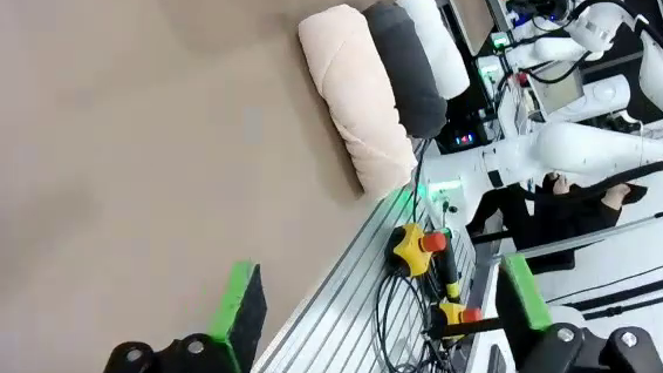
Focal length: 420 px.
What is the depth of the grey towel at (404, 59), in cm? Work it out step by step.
True size ≈ 20.6 cm
Edge pixels: (385, 3), (432, 136)
Apparent size = √((432 - 385)² + (136 - 3)²) = 141 px
Distance = focal length · true size / apparent size = 420 · 20.6 / 141 = 61.4 cm
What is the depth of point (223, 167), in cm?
32.3
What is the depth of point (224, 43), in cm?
35.9
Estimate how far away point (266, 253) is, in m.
0.337
